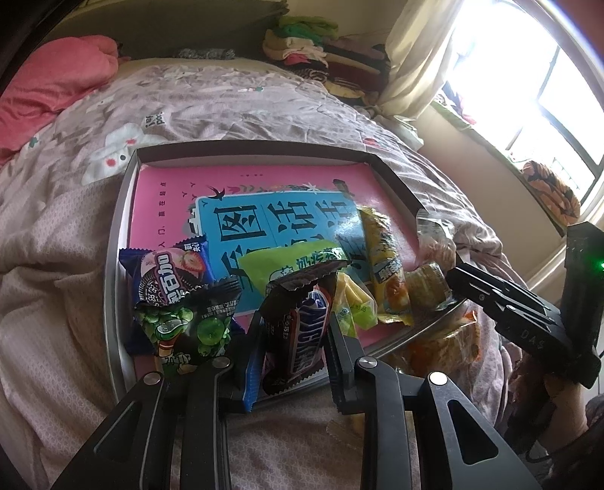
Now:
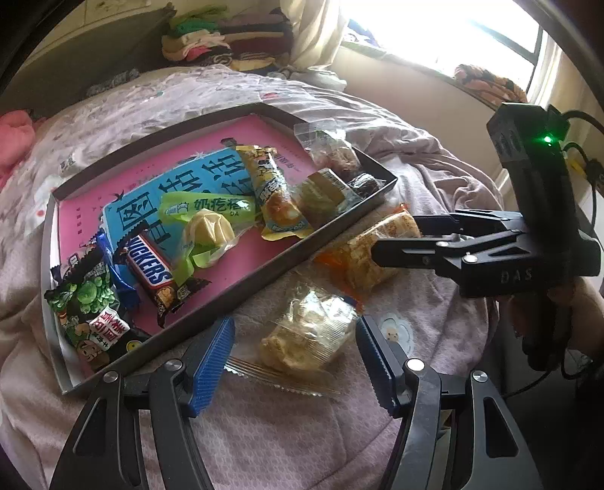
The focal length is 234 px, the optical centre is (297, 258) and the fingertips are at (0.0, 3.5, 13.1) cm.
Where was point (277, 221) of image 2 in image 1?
[391, 304]
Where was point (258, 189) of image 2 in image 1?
[379, 264]
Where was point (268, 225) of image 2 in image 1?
[383, 305]
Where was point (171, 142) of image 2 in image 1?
[282, 158]
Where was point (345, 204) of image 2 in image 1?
[443, 304]
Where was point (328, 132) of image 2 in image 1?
[443, 228]
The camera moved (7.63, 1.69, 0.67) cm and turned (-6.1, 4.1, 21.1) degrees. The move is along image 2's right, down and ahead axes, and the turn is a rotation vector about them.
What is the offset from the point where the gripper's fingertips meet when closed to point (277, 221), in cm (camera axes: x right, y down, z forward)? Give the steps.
Match in image 1: (391, 304)
Lens distortion: too large to triangulate
Depth ≈ 15.9 cm
Right of the camera = (x − centre x) × depth / focal length = (277 − 297) × 15.9 / 234 = -1.4 cm
Down from the camera = (y − centre y) × depth / focal length = (221 − 258) × 15.9 / 234 = -2.5 cm
From the fingertips = (right, down, depth) − fingertips = (-1.4, -2.5, 15.9) − (0.0, 3.5, 13.1) = (-1.4, -6.0, 2.8) cm
Between the fingers? no
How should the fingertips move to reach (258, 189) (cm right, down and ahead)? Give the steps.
Match in image 1: (379, 264)
Lens distortion: small
Corrected for the turn = (379, 264) rotated by (6.1, -4.1, -21.1) degrees = (354, 213)
Disparity in x = 354 − 258 = 96 px
Pixels from centre = 354 − 297 = 57 px
Depth = (focal length × move right − pixels from centre × move ahead) / disparity = (234 × 7.63 − 57 × 0.67) / 96 = (1785.42 − 38.19) / 96 = 1747.23 / 96 = 18.2 cm
Right of the camera ≈ -3.1 cm
Down from the camera ≈ -5.6 cm
From the fingertips = (right, down, depth) − fingertips = (-3.1, -5.6, 18.2) − (0.0, 3.5, 13.1) = (-3.1, -9.1, 5.1) cm
Between the fingers? no
